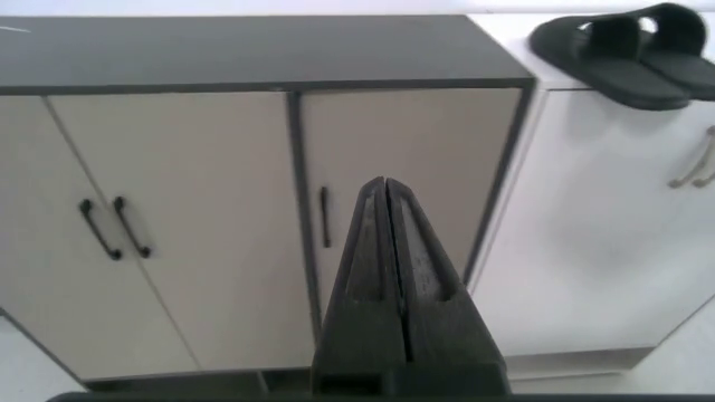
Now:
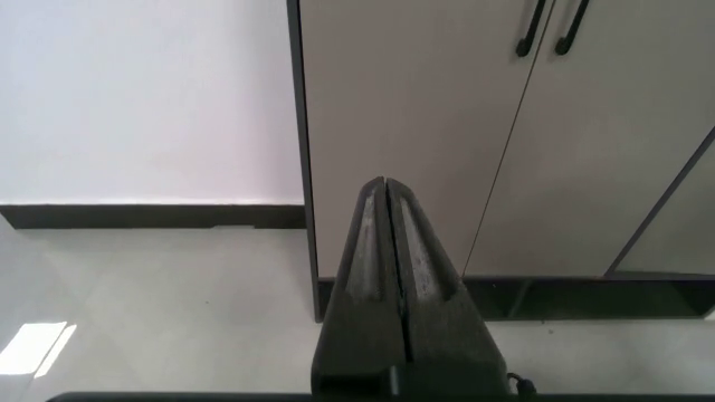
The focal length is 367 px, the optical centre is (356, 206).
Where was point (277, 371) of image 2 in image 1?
out of view
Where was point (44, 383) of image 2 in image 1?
out of view
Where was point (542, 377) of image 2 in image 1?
out of view
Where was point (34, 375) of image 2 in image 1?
out of view
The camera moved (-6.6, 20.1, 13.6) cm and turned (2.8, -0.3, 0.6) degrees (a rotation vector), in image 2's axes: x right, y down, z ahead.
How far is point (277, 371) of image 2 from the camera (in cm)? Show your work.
Match in image 1: out of view, so can't triangulate
Depth by eye ≈ 60.3 cm
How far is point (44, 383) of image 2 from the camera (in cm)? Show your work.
Match in image 1: out of view, so can't triangulate
Depth by eye ≈ 57.7 cm
